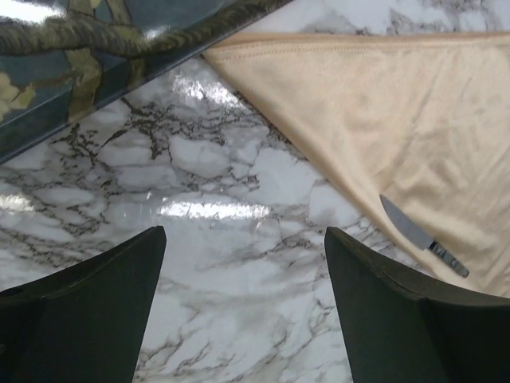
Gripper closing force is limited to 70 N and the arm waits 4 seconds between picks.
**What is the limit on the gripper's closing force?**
The gripper's closing force is limited to 70 N.

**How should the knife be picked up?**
By the handle, keeping clear of the blade

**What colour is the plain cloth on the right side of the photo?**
Beige or light peach

**Do you know how far the fingertips are from the napkin @ column 398, row 136? [cm] No need to be exact. Say it as you would aloud.**
nineteen centimetres

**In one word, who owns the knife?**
Unknown

